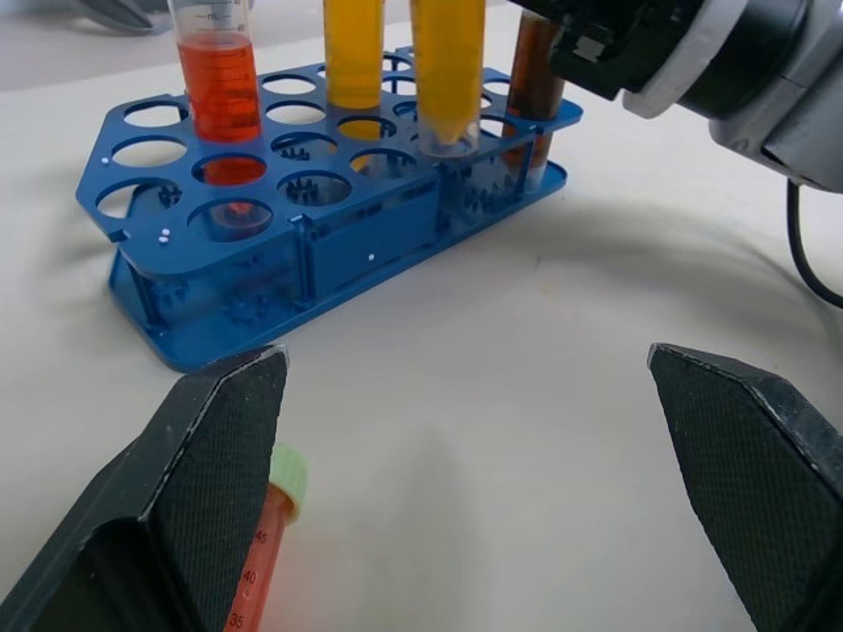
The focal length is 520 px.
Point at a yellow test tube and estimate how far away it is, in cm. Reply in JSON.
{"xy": [449, 26], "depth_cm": 19.7}
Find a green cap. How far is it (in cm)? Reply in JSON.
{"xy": [287, 468], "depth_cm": 13.2}
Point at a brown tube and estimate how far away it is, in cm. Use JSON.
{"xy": [536, 88], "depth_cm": 26.1}
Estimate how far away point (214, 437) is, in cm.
7.0
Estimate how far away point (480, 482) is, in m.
0.161
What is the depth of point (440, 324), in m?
0.216
